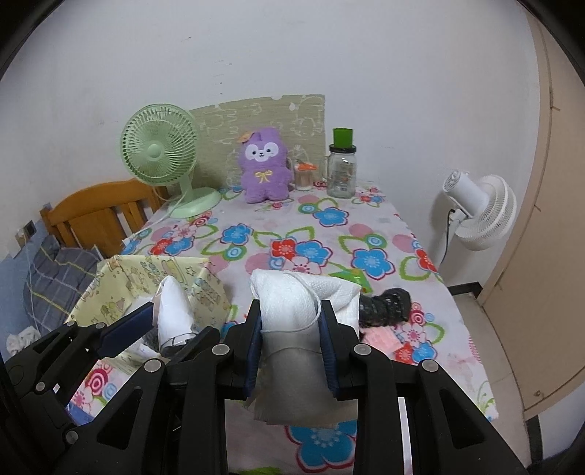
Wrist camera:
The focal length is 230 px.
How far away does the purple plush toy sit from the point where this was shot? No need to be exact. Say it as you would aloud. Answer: Fifty-six centimetres
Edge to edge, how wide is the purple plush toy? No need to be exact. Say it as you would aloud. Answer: Twelve centimetres
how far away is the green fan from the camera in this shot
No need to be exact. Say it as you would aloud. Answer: Forty centimetres
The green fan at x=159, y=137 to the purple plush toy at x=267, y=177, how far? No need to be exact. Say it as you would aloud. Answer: Twenty-nine centimetres
